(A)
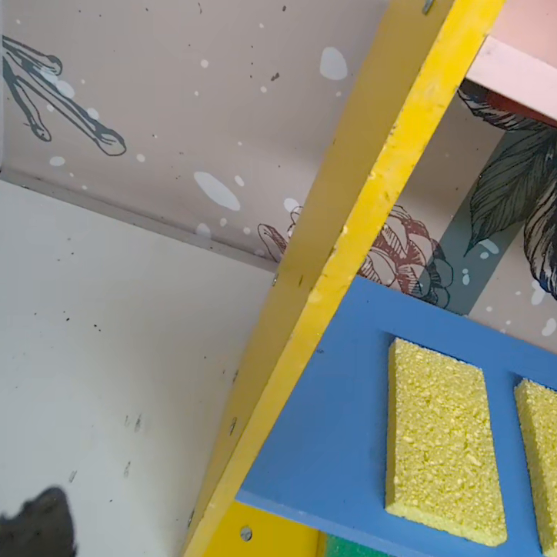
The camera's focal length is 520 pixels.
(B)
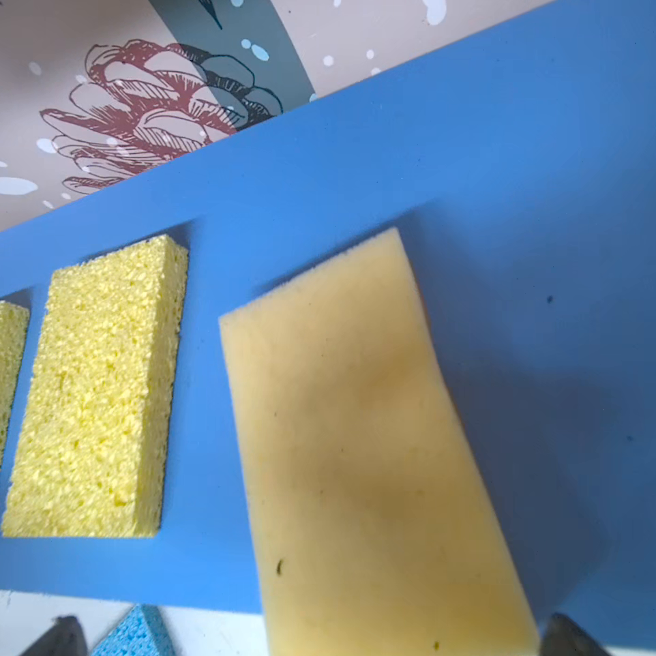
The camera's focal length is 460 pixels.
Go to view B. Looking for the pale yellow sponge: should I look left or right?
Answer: left
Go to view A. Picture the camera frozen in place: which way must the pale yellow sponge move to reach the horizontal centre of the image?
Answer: left
